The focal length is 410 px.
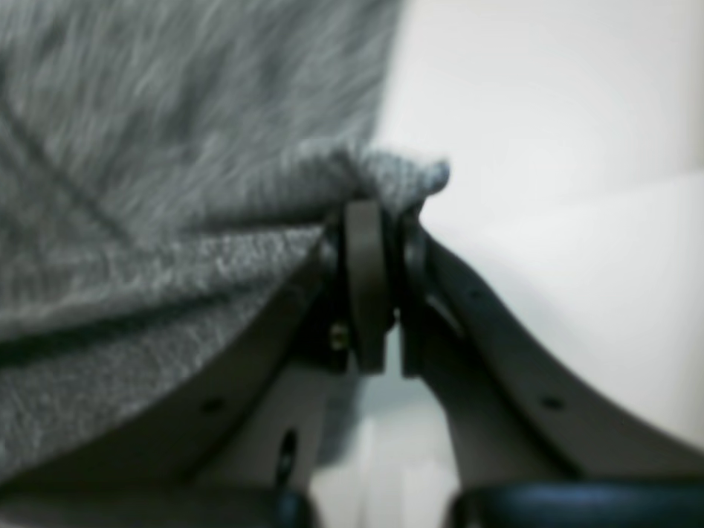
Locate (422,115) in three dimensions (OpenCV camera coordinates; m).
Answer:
(0.032, -0.066, 0.180)

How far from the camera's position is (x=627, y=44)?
0.576ft

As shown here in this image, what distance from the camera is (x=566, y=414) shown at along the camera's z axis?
0.170 ft

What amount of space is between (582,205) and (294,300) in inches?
5.58

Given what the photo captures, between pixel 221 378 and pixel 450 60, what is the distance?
17.7 cm

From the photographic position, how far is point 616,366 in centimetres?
15.5

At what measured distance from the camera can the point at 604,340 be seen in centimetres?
15.7

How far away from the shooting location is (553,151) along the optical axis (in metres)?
0.173

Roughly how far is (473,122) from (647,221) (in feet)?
0.281

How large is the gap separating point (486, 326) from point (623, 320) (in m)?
0.123

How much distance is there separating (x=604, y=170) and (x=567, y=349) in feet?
0.260

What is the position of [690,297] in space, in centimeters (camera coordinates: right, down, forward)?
(14.0, 1.4, 15.6)

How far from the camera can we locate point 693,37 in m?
0.172

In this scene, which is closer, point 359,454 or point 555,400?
point 555,400

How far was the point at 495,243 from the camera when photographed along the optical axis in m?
0.169

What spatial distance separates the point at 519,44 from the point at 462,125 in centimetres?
4.8

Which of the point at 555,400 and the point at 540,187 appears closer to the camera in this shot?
the point at 555,400

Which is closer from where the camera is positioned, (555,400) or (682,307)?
(555,400)

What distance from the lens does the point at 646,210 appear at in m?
0.164

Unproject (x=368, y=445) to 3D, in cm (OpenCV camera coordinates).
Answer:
(0.7, 7.1, 15.9)

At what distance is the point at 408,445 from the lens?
158 mm
